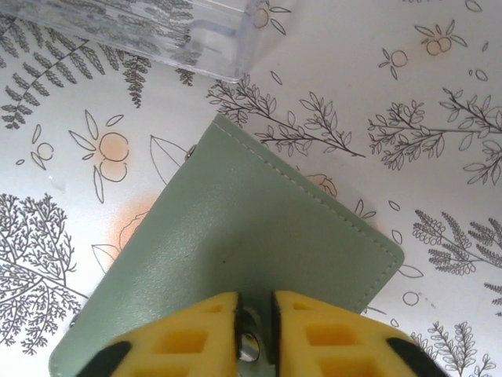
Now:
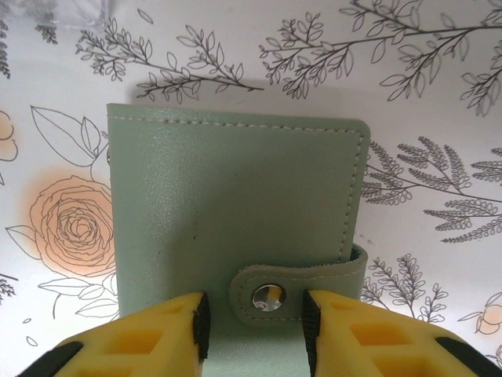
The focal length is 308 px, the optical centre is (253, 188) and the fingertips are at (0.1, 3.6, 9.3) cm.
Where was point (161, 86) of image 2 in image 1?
[276, 138]
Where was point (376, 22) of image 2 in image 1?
[467, 118]
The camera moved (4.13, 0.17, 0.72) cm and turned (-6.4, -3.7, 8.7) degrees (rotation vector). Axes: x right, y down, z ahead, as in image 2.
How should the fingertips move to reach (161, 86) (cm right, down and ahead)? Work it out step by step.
Match in image 1: (276, 138)
Lens distortion: small
With the camera's turn undone = (276, 138) rotated by (6.4, 3.7, -8.7) degrees = (286, 97)
Disparity in x = 286 - 161 = 125 px
Pixels from centre = 286 - 253 = 33 px
Depth = (focal length * move right - pixels from centre * move ahead) / disparity = (308 * 4.13 - 33 * 0.72) / 125 = (1272.04 - 23.76) / 125 = 1248.28 / 125 = 10.0 cm
Right of the camera = (x - centre x) * depth / focal length = (161 - 253) * 10.0 / 308 = -3.0 cm
Down from the camera = (y - centre y) * depth / focal length = (86 - 188) * 10.0 / 308 = -3.3 cm
From the fingertips = (right, down, depth) - fingertips = (-3.0, -3.3, 10.0) - (0.1, 3.6, 9.3) = (-3.1, -6.9, 0.7) cm
Between the fingers? no
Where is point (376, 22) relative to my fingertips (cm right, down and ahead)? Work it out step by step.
Match in image 1: (467, 118)
Lens distortion: small
With the camera's turn undone = (467, 118) rotated by (6.4, 3.7, -8.7) degrees = (490, 40)
Disparity in x = 490 - 376 = 114 px
Pixels from centre = 490 - 253 = 237 px
Depth = (focal length * move right - pixels from centre * move ahead) / disparity = (308 * 4.13 - 237 * 0.72) / 114 = (1272.04 - 170.64) / 114 = 1101.4 / 114 = 9.7 cm
Right of the camera = (x - centre x) * depth / focal length = (376 - 253) * 9.7 / 308 = 3.9 cm
Down from the camera = (y - centre y) * depth / focal length = (22 - 188) * 9.7 / 308 = -5.2 cm
From the fingertips = (right, down, depth) - fingertips = (3.9, -5.2, 9.7) - (0.1, 3.6, 9.3) = (3.8, -8.8, 0.4) cm
Between the fingers? no
